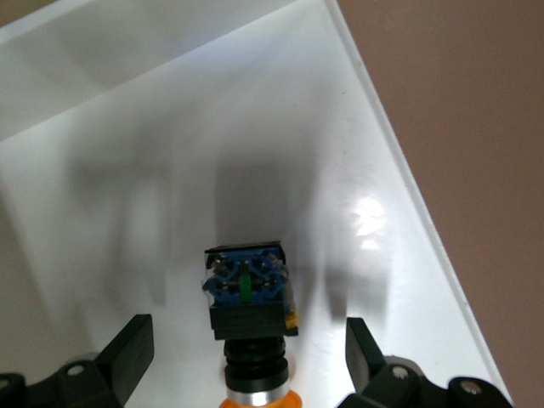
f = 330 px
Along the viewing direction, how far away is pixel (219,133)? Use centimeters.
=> 17.6
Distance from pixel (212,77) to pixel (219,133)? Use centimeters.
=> 3.0
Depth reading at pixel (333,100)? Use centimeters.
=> 17.0
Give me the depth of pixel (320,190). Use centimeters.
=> 17.1
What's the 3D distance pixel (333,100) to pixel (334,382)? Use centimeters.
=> 14.8
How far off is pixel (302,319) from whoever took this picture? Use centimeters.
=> 17.3
